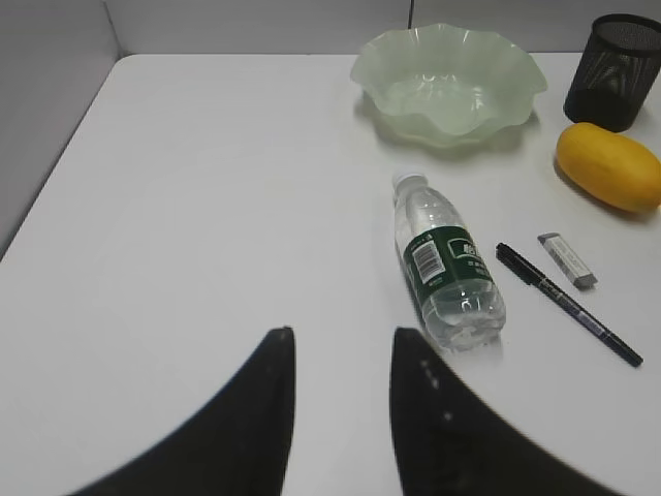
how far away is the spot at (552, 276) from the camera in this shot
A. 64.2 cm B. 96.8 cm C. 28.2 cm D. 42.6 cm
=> D.
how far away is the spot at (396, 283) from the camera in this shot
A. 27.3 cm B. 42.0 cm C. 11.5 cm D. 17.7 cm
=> B.
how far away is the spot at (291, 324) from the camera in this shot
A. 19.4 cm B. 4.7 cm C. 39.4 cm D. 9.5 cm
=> C.
